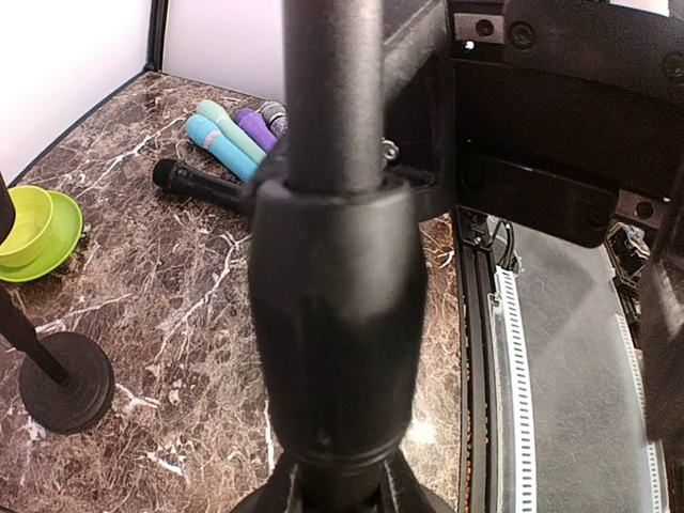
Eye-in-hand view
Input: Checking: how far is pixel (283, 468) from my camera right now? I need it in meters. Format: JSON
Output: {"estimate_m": 0.067}
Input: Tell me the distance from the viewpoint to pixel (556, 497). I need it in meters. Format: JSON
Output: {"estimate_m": 0.359}
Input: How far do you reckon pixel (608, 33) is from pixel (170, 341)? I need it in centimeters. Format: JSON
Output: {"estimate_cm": 41.4}
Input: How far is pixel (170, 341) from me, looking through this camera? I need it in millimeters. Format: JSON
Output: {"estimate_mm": 364}
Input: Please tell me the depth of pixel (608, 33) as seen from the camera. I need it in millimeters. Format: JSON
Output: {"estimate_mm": 56}
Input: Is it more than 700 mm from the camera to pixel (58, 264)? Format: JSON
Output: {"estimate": false}
